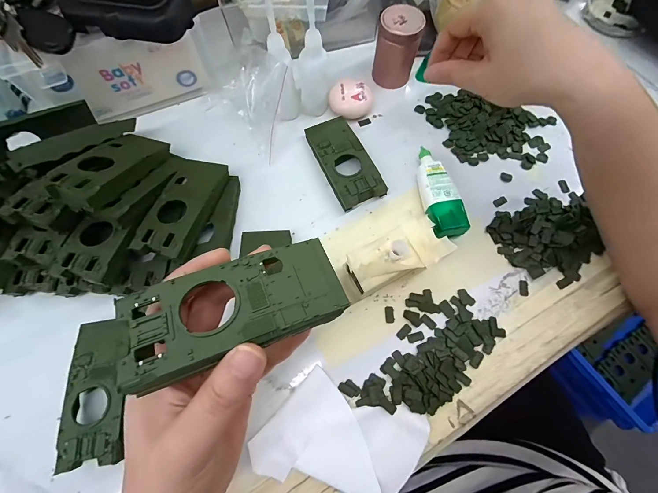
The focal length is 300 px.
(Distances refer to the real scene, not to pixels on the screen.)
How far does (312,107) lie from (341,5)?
12.2 centimetres

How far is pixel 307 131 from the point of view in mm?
320

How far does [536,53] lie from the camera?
0.200 meters

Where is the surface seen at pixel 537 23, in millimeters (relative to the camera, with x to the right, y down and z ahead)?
(136, -146, 194)

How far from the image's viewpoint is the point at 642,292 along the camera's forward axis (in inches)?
9.71

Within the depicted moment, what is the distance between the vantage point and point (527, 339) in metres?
0.256

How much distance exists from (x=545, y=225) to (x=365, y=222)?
17.0 cm

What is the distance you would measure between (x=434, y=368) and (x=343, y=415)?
0.268 ft

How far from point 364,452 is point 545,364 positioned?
0.167 meters

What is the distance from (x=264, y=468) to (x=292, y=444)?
27 mm

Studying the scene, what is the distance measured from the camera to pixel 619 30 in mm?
374

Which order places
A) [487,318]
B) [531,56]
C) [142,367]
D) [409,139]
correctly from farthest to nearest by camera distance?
[409,139]
[487,318]
[531,56]
[142,367]

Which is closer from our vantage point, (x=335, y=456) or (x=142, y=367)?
(x=142, y=367)

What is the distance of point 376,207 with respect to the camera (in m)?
0.298

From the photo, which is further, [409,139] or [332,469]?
[409,139]

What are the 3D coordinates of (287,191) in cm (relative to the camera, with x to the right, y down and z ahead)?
(-4.2, -5.6, 30.6)

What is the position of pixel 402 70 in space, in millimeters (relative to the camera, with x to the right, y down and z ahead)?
(83, -199, 335)

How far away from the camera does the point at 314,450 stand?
0.222 metres

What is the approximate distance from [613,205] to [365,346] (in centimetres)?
22.6

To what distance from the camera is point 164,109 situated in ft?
1.147

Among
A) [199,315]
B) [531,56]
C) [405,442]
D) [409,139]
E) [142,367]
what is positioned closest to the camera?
[142,367]

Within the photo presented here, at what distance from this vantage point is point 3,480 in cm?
22.6
